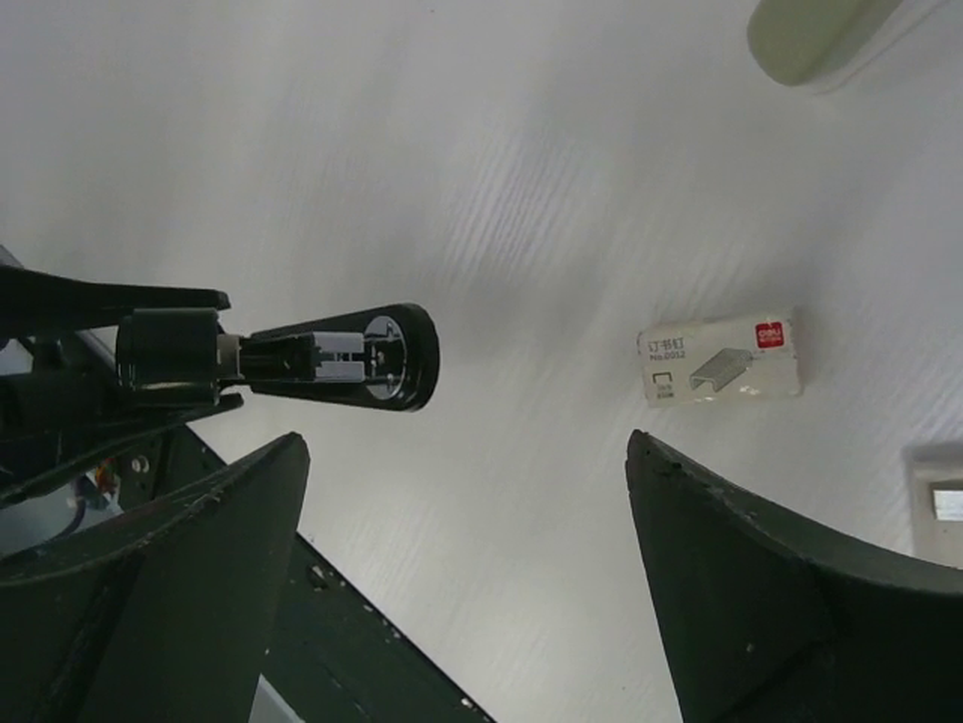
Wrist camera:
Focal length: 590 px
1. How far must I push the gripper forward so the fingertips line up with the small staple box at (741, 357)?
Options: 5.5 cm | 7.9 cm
5.5 cm
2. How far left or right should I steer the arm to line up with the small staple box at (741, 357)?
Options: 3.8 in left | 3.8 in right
3.8 in right
